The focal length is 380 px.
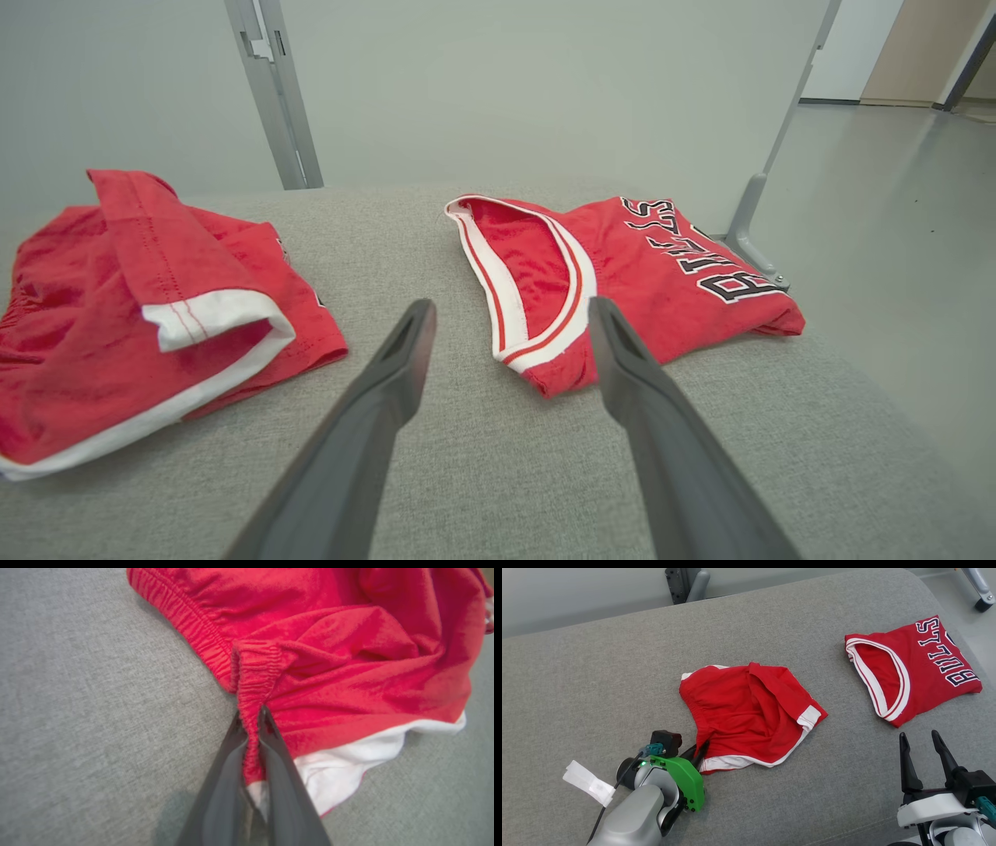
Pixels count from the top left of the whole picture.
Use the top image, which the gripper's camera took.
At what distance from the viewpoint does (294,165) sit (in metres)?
0.701

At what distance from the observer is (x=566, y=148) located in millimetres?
769

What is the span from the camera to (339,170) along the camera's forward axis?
0.729m

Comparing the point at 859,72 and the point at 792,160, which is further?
the point at 859,72

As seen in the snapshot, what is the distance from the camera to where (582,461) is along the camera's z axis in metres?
0.186

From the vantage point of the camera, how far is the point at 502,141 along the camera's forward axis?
2.435 feet

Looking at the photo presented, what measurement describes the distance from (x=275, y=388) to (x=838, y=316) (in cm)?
151.5

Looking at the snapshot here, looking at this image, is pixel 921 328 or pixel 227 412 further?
pixel 921 328

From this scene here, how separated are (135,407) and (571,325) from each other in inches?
8.45

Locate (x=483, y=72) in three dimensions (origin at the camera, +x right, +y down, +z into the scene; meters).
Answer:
(-0.028, -0.361, 0.666)

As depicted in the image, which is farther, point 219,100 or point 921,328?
point 921,328

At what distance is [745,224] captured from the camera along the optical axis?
0.951m

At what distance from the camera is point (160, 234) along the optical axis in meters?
0.184

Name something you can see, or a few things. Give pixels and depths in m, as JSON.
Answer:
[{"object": "grey metal post", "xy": [272, 93], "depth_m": 0.625}]

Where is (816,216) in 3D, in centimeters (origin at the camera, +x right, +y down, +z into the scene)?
(140.1, -27.7, 166.5)

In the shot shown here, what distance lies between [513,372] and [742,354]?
0.148 m

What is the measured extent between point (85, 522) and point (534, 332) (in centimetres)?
22.4

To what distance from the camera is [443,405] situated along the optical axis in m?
0.204
